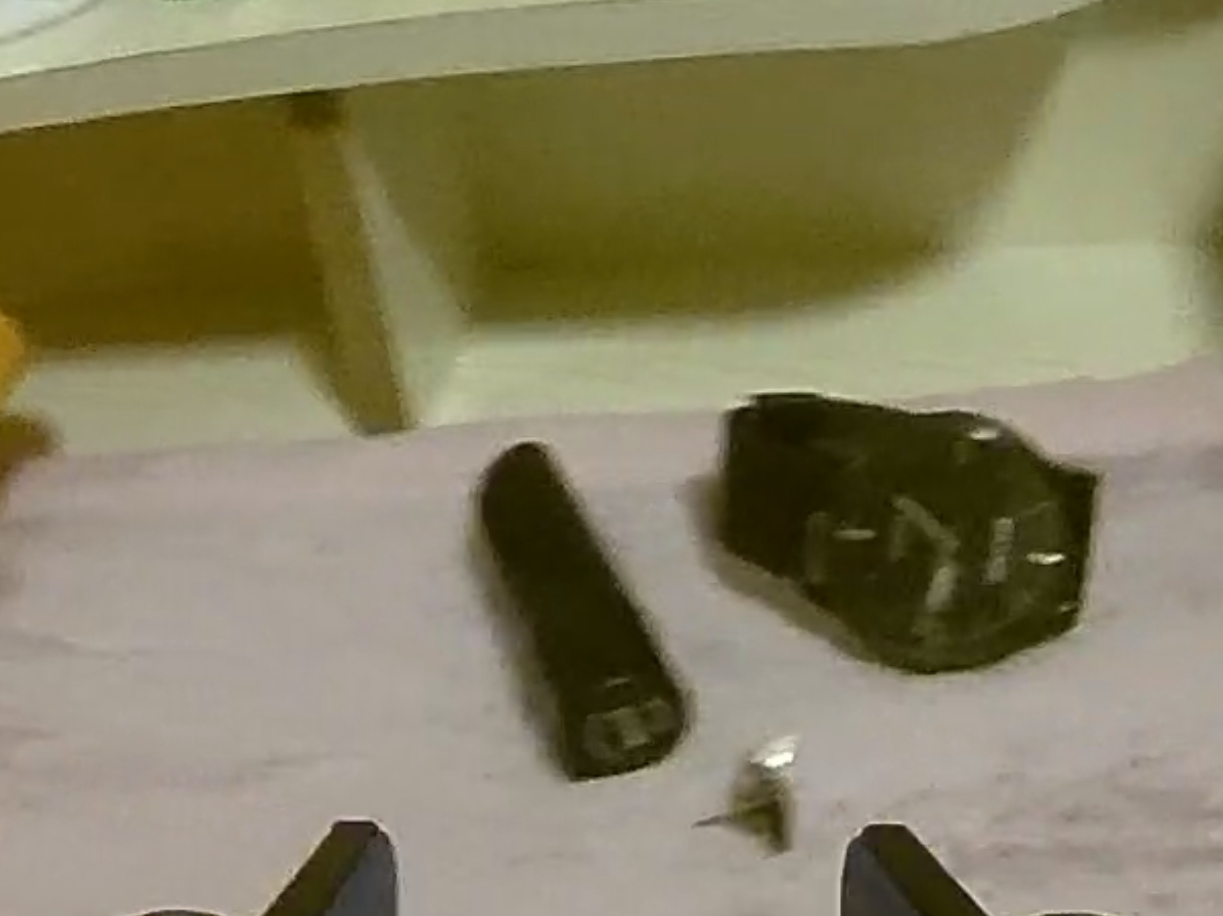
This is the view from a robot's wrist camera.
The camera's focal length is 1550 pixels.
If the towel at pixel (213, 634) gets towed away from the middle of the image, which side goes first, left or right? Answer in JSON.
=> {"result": "left"}
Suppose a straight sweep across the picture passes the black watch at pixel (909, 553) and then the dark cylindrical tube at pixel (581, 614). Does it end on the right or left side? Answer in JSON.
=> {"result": "left"}
